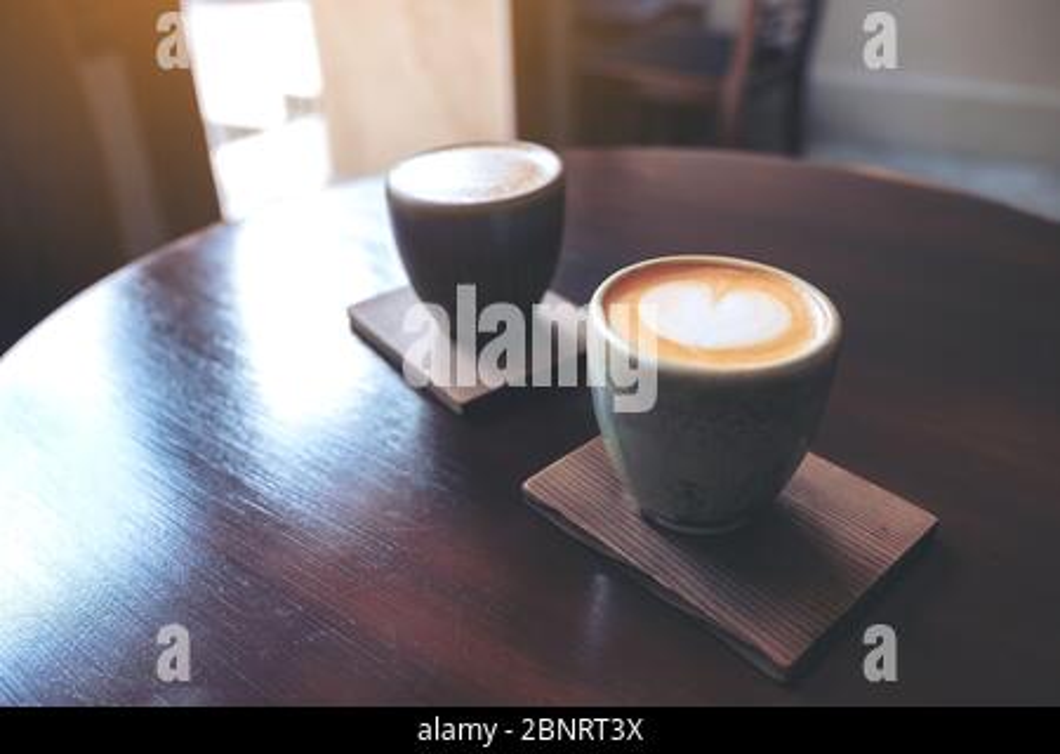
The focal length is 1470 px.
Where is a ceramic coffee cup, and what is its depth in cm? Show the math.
Location: (710, 401)
Opposite edges: (684, 531), (740, 260)
Apparent span = √((740 − 684)² + (531 − 260)²) = 277 px
Real span ≈ 9.1 cm
Distance = focal length × real span / apparent span = 1470 × 9.1 / 277 = 48.3 cm
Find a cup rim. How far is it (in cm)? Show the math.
Location: (719, 371)
Opposite edges: (590, 307), (842, 335)
Apparent span = √((842 − 590)² + (335 − 307)²) = 254 px
Real span ≈ 8.2 cm
Distance = focal length × real span / apparent span = 1470 × 8.2 / 254 = 47.5 cm
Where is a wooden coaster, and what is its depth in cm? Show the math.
Location: (750, 561)
Opposite edges: (524, 491), (891, 571)
Apparent span = √((891 − 524)² + (571 − 491)²) = 376 px
Real span ≈ 12.9 cm
Distance = focal length × real span / apparent span = 1470 × 12.9 / 376 = 50.4 cm
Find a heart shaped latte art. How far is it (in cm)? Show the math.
Location: (712, 316)
Opposite edges: (639, 309), (790, 321)
Apparent span = √((790 − 639)² + (321 − 309)²) = 151 px
Real span ≈ 5.2 cm
Distance = focal length × real span / apparent span = 1470 × 5.2 / 151 = 50.6 cm
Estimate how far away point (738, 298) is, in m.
0.51
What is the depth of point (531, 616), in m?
0.49
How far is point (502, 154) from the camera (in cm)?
63.0
